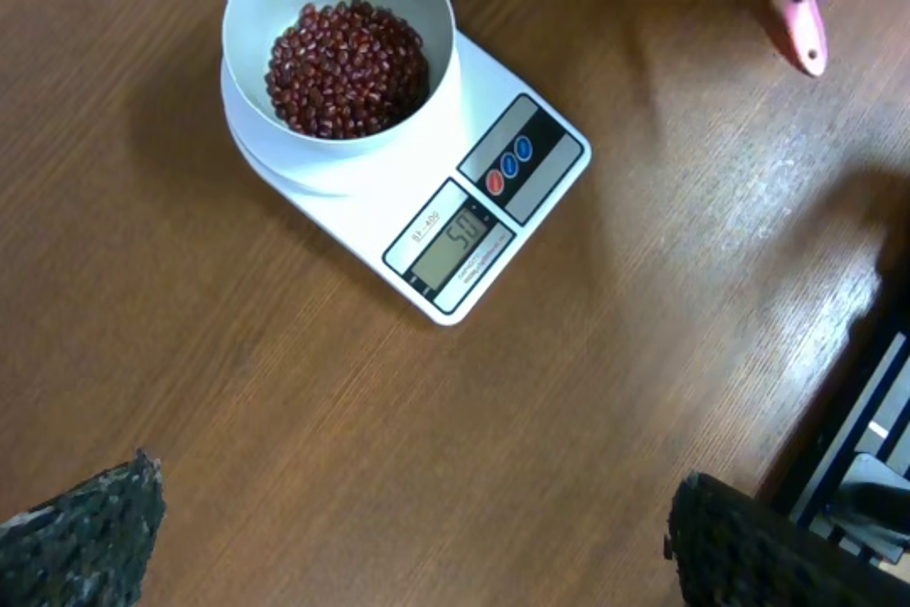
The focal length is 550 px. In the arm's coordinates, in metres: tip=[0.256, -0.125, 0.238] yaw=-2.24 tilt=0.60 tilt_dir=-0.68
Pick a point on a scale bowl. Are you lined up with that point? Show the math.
Scale bowl: pixel (250, 42)
Going straight down, the gripper lands at: (421, 416)
Error right in the image ≈ -0.095 m
Error up in the image ≈ 0.204 m
Image right, in the arm's axes = (cos(yaw), sin(yaw)) = (cos(-2.24), sin(-2.24)) = (-0.620, -0.784)
Image up, in the arm's axes = (-sin(yaw), cos(yaw)) = (0.784, -0.620)
Move = error right * image right + error up * image up = -0.095 * (-0.620, -0.784) + 0.204 * (0.784, -0.620) = (0.219, -0.052) m
Goal = tip + move = (0.256, -0.125) + (0.219, -0.052) = (0.475, -0.177) m
Length of the move = sqrt(0.219^2 + (-0.052)^2) = 0.225 m
Lined up (within 0.02 m)? 0.225 >= 0.02, so no
